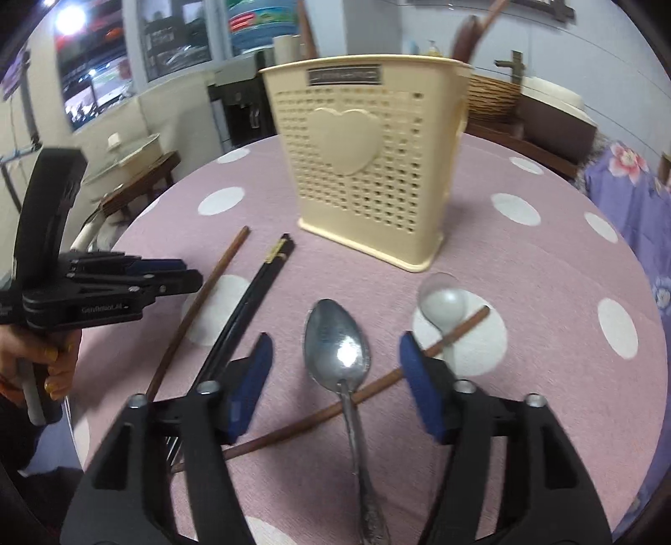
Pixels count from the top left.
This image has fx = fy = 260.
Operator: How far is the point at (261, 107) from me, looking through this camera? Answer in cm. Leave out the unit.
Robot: 72.7
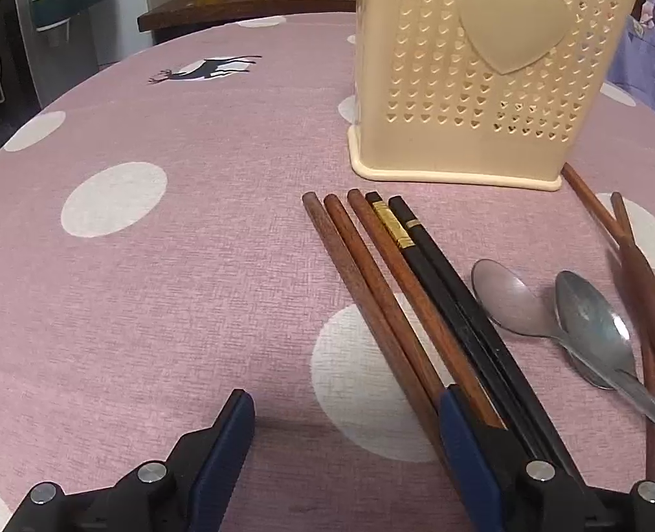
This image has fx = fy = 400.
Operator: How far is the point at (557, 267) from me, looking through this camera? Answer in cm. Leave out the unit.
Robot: 17.1
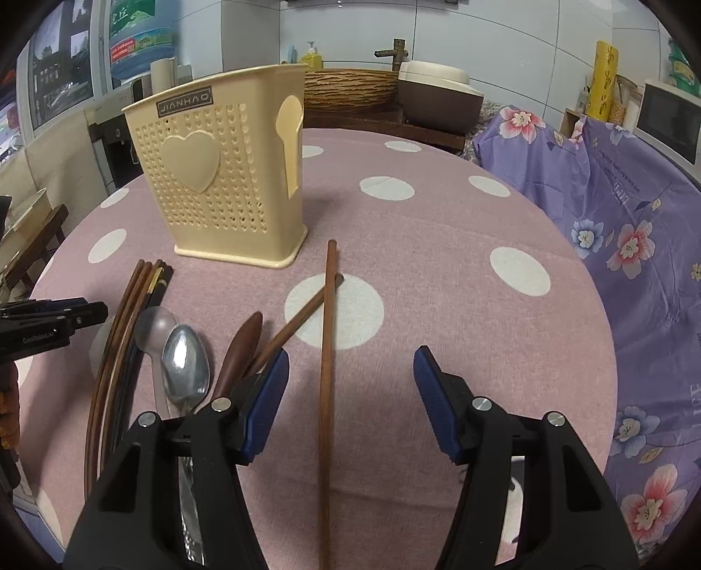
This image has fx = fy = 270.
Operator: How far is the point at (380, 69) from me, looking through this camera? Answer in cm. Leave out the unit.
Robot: 83.9
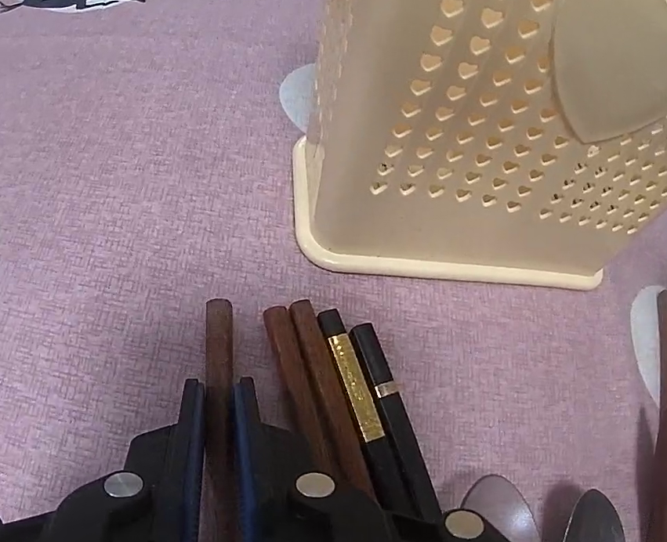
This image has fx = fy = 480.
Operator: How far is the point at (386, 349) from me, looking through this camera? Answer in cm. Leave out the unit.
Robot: 14.7
